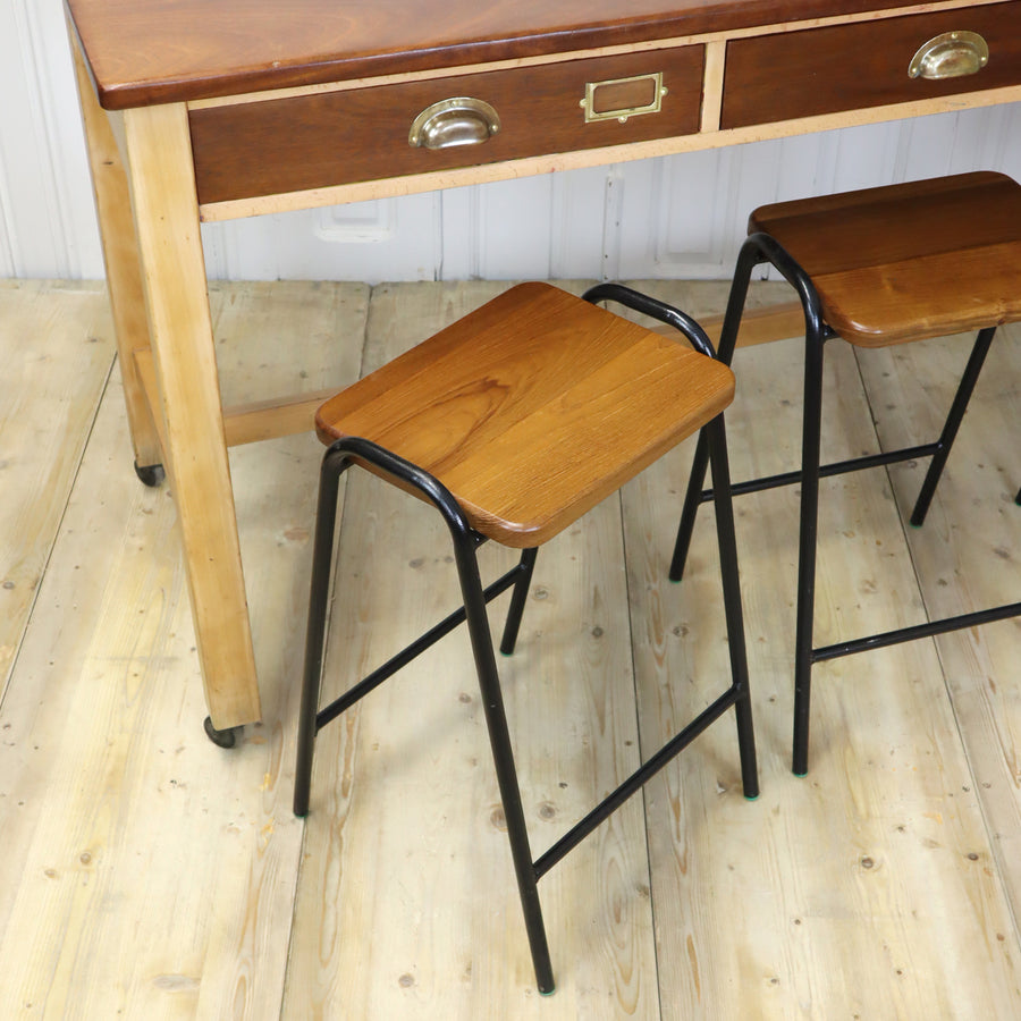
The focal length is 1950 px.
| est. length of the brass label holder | 0.08 m |
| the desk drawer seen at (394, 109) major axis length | 0.47 m |
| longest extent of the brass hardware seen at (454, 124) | 0.09 m |
